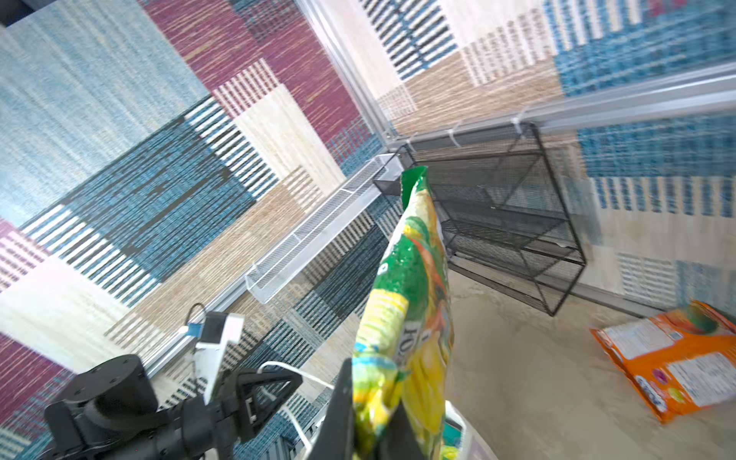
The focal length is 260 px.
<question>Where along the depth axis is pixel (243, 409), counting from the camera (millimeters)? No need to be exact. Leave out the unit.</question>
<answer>307</answer>
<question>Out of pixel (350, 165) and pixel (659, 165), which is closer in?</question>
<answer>pixel (659, 165)</answer>
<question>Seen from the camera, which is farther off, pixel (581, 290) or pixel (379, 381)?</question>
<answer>pixel (581, 290)</answer>
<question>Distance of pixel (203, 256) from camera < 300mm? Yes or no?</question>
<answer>No</answer>
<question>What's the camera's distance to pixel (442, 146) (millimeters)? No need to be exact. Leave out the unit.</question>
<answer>539</answer>
